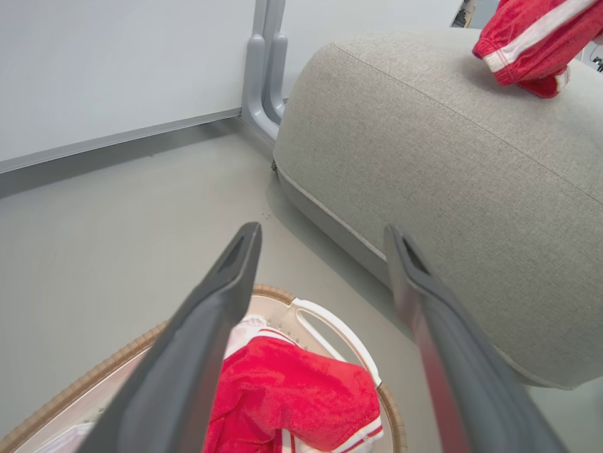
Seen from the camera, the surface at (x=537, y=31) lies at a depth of 11.3in.
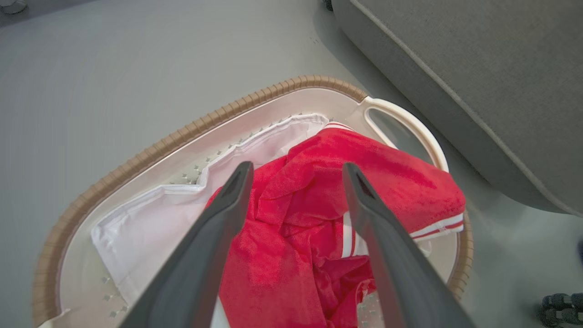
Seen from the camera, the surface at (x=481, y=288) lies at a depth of 13.2in.
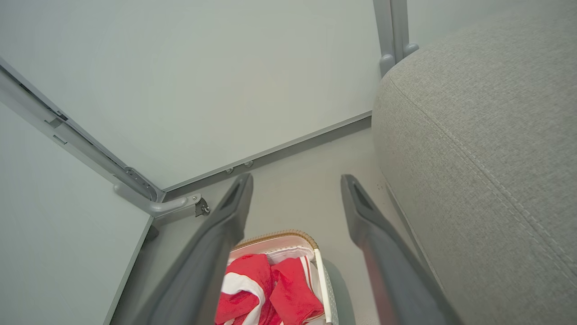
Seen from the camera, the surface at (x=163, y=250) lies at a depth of 30.9in.
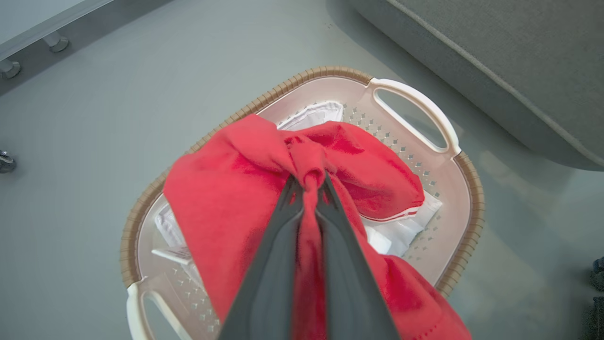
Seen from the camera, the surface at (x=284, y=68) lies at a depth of 16.7in.
